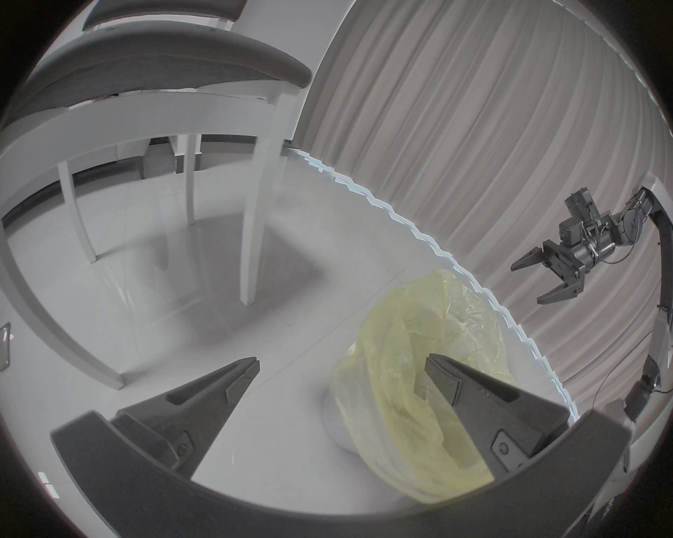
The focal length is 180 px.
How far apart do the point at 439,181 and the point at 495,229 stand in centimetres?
49.3

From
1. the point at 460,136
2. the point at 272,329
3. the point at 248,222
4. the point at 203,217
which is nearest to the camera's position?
the point at 248,222

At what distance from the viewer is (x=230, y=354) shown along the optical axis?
30.7 centimetres

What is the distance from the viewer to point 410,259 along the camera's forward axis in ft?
2.992

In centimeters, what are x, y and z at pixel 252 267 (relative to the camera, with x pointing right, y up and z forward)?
(-16.0, 0.5, 32.7)

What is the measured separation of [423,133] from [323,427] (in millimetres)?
1594

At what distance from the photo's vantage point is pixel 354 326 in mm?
479

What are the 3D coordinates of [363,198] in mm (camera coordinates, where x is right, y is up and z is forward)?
(210, 563, 1357)

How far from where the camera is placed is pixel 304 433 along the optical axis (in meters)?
0.257

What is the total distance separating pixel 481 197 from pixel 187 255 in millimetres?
1465

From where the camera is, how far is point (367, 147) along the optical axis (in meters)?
1.285

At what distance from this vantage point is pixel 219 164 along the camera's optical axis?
0.882 meters

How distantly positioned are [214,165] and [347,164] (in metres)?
1.053

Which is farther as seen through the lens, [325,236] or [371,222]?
[371,222]

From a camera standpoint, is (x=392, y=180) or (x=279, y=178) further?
(x=392, y=180)

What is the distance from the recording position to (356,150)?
53.42 inches

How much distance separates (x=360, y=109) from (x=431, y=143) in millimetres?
673

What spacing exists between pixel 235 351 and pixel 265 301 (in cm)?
14.4

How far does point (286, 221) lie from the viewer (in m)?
0.708

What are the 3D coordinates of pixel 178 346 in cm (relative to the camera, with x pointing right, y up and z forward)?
(-30.9, -15.0, 26.7)

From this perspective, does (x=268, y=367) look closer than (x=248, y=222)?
No

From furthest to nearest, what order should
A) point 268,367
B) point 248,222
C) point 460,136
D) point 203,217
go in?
1. point 460,136
2. point 203,217
3. point 268,367
4. point 248,222

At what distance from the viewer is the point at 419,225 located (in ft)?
4.103
